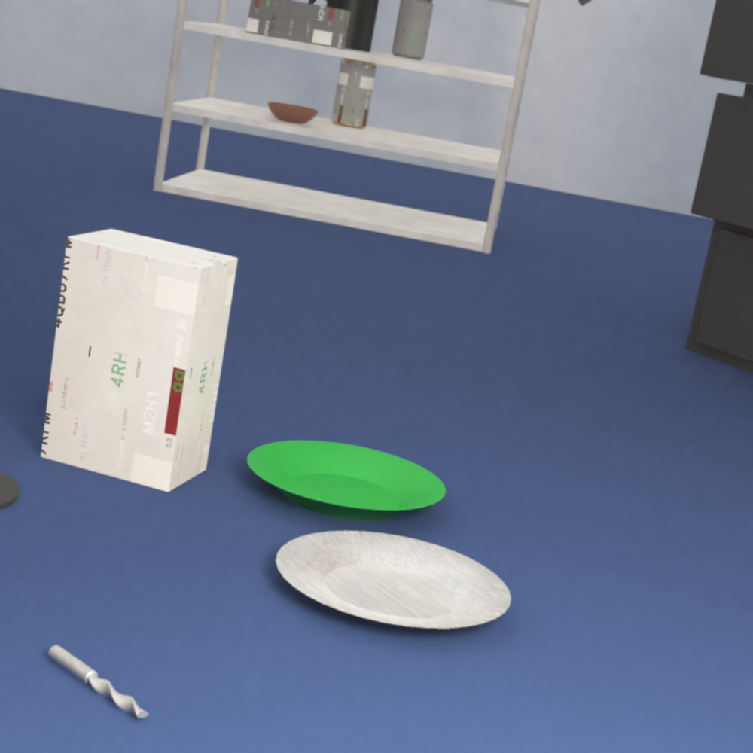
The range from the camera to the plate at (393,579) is 0.932 m.
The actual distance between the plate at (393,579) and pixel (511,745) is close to 0.203 m.
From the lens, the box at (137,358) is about 1.016 m away.
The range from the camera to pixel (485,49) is 3.732 m.
